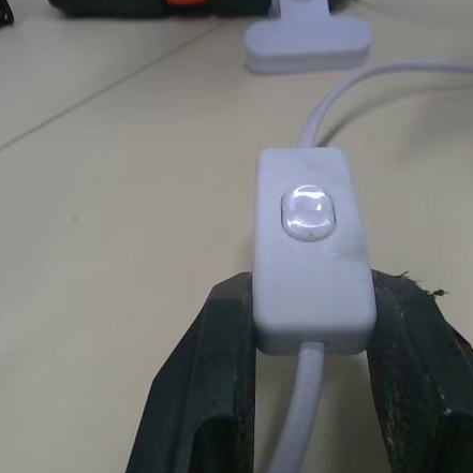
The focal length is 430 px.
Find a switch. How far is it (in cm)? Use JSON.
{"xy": [311, 239], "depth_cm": 8.6}
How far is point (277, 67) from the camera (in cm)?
24.1
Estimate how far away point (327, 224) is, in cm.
8.7
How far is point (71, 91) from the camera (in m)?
0.242
